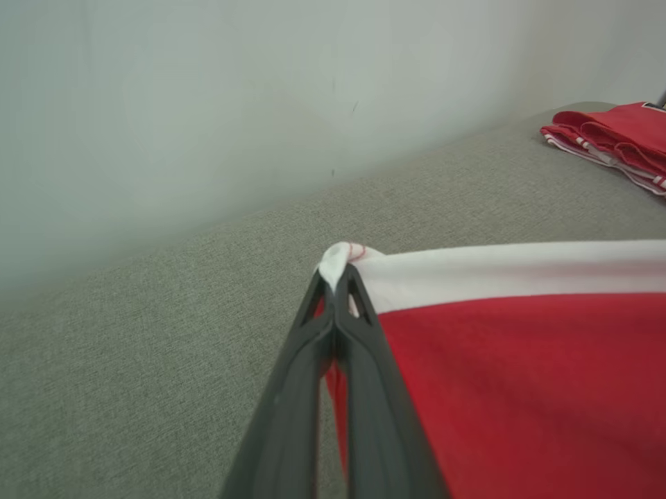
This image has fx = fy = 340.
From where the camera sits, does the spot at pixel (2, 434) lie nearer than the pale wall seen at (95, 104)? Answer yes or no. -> Yes
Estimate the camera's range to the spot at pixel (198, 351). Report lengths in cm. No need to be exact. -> Roughly 19 cm
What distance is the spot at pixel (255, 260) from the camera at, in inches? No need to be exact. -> Roughly 10 in
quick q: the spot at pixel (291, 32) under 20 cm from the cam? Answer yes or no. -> No
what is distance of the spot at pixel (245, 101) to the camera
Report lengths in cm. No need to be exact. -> Roughly 32 cm
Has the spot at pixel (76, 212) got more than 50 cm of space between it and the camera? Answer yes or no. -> No
